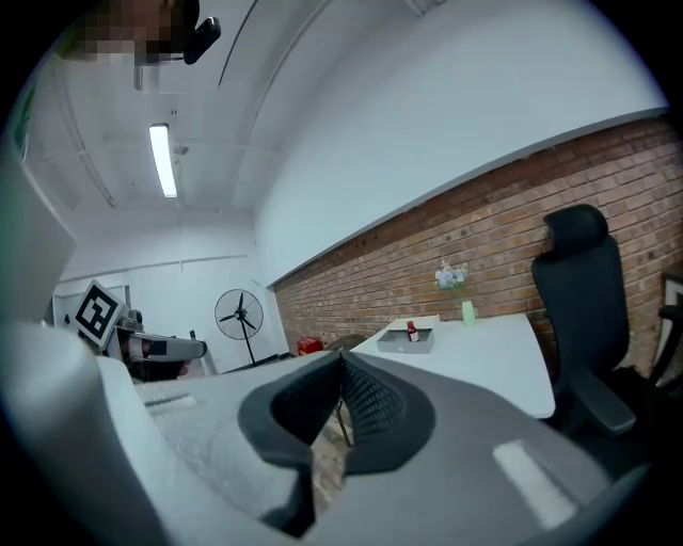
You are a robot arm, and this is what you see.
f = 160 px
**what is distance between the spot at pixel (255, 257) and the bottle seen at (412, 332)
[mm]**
Around 3193 mm.

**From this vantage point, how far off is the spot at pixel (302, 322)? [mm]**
Around 2202 mm.

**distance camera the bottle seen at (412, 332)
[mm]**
Around 676 mm.

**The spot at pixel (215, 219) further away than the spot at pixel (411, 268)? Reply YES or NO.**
YES.

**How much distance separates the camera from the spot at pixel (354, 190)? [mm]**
Around 1007 mm.

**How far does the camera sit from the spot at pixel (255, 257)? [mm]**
Around 3028 mm.

